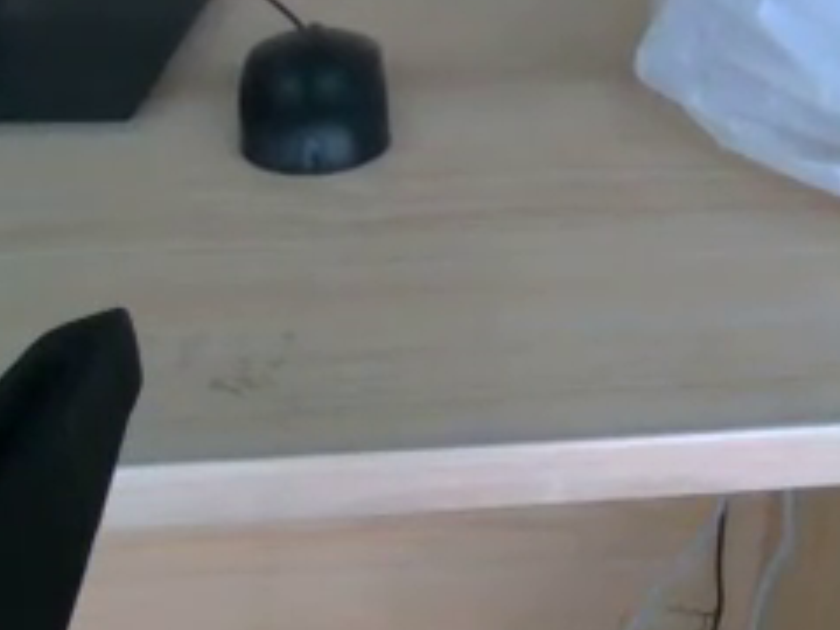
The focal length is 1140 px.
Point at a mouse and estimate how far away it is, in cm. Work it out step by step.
Pixel: (309, 92)
Opposite edges: (239, 99), (386, 99)
Size in the image = 386 - 239 = 147 px
Real size: about 4.8 cm
Depth = focal length * real size / size in the image = 1140 * 4.8 / 147 = 37.2 cm
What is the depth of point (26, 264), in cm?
31.9
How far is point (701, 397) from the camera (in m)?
0.264
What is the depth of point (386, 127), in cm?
38.3
